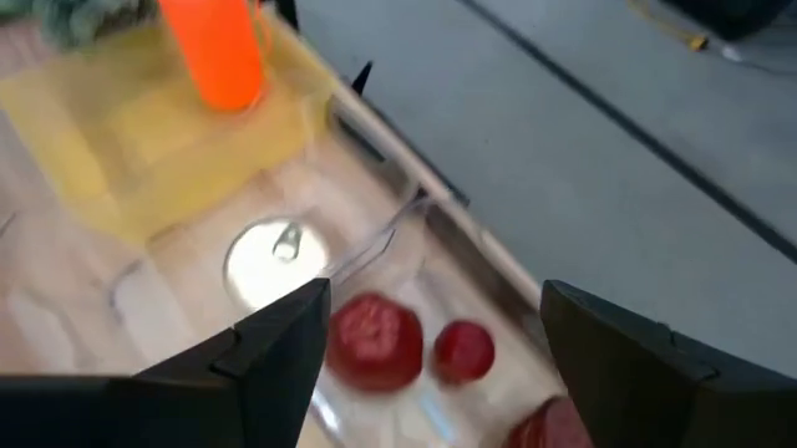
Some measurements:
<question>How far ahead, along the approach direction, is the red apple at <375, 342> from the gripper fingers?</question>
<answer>12.3 cm more.</answer>
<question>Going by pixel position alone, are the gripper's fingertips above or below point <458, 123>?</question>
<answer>In the picture, the gripper's fingertips are below point <458, 123>.</answer>
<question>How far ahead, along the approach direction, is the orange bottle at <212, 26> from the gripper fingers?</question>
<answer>30.9 cm more.</answer>
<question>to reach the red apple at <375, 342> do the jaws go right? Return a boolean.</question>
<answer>false</answer>
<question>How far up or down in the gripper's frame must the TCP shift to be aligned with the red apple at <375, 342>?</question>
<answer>You'd move 10.7 cm down.</answer>
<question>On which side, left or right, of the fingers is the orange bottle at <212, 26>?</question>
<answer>Going by the photo, left.</answer>
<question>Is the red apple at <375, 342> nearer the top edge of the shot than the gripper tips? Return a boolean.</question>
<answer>False.</answer>
